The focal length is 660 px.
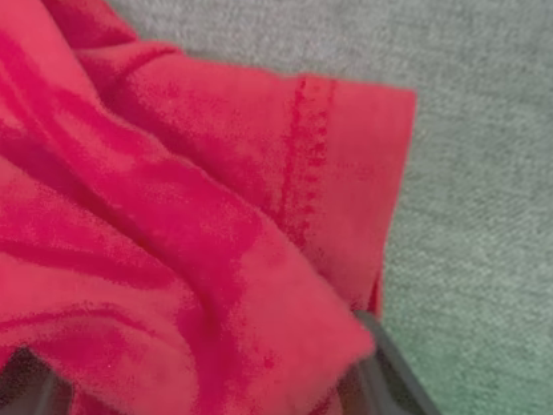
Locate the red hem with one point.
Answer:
(174, 269)

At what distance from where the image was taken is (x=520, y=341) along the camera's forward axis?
0.12 m

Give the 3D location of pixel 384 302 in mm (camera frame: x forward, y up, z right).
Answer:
(118, -17, 19)

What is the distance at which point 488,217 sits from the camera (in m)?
0.12

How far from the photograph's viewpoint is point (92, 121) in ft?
0.31

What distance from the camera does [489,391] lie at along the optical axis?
0.383 feet

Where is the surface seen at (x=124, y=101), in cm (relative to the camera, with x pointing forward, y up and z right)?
(10.4, 1.7, -2.4)

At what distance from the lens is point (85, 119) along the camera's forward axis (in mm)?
95

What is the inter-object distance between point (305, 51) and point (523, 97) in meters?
0.04

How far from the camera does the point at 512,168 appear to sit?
0.405ft

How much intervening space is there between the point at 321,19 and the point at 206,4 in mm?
23

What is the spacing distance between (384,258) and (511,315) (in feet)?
0.08

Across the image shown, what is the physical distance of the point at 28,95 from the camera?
98 millimetres

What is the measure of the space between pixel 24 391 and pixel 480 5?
10.5 cm

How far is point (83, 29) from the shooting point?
115 mm
